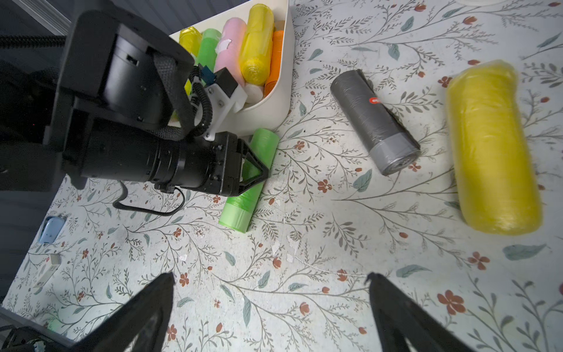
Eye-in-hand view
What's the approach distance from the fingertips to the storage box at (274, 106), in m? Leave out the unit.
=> 0.239
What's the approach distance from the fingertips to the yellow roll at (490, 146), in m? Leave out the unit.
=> 0.118
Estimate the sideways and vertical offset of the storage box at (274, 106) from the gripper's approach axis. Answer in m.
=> left by 0.001 and up by 0.039
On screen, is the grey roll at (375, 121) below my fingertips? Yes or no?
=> No.
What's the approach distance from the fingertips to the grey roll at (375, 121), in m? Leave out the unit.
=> 0.183
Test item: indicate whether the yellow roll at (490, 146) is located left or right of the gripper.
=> right
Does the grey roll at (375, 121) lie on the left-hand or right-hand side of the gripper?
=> right
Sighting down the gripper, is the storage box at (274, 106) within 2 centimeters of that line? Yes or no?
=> No.
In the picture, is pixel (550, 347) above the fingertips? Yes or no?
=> No.
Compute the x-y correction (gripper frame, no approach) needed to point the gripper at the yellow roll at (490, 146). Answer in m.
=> right by 0.206 and up by 0.025
